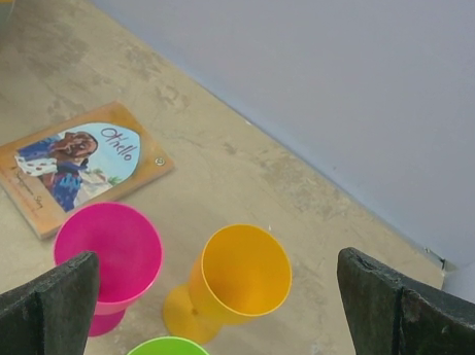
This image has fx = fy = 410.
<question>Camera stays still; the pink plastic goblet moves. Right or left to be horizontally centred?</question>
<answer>right</answer>
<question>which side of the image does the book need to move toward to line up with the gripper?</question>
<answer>right</answer>
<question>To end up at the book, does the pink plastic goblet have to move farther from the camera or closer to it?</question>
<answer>farther</answer>
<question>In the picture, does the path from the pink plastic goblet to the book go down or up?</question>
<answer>up</answer>
